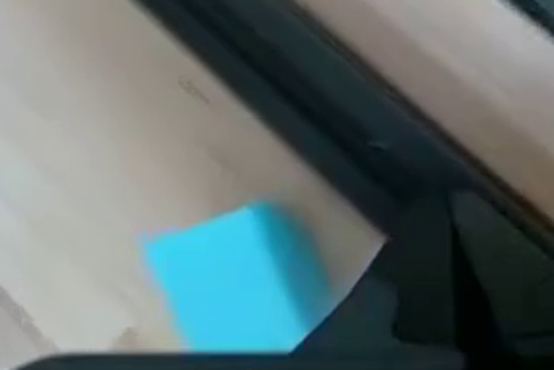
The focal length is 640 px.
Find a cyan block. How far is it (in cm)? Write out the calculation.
Location: (237, 267)
Endpoints: (174, 310), (320, 261)
Size in the image = √((320 − 174)² + (310 − 261)²) = 154 px
Actual size ≈ 3.2 cm
Depth = focal length × actual size ÷ size in the image = 640 × 3.2 ÷ 154 = 13.3 cm
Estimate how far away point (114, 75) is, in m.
0.156
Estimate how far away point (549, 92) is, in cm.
12.1
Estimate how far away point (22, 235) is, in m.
0.167
